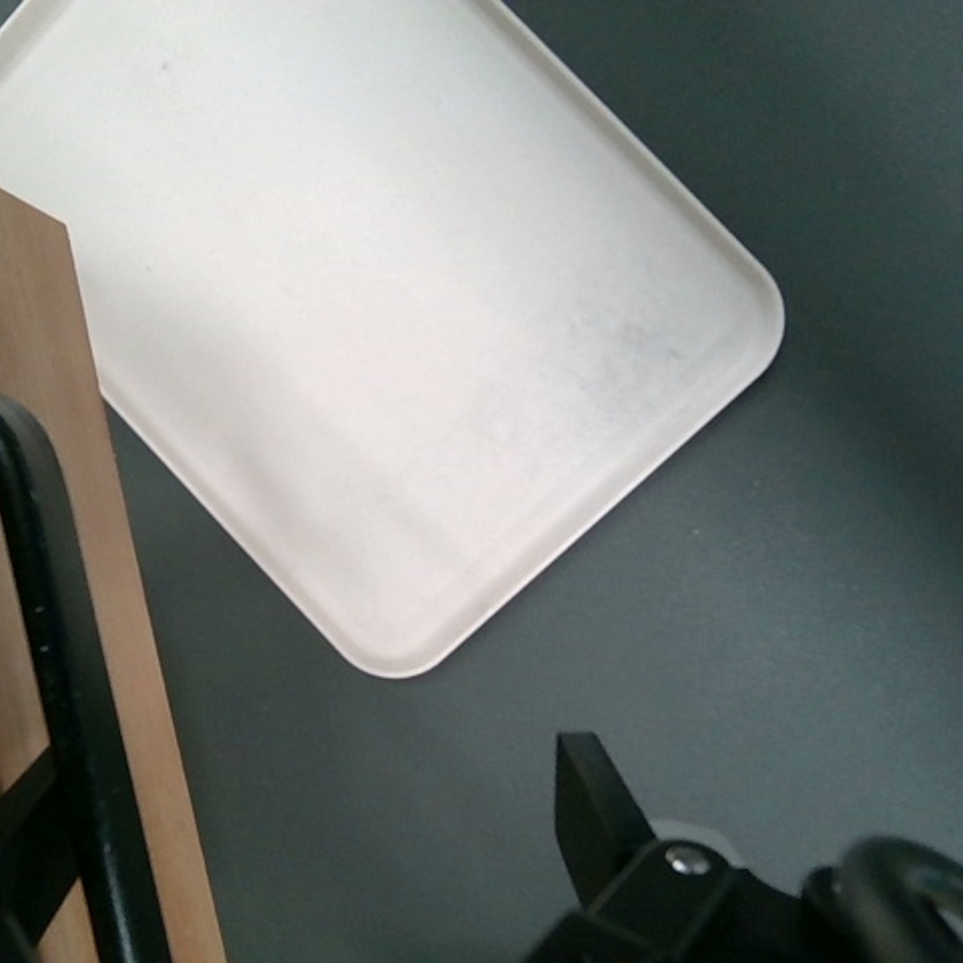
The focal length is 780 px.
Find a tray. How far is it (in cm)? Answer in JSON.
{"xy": [410, 309], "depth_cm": 38.3}
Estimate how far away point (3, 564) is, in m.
0.183
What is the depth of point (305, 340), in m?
0.390
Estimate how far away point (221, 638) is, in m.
0.410
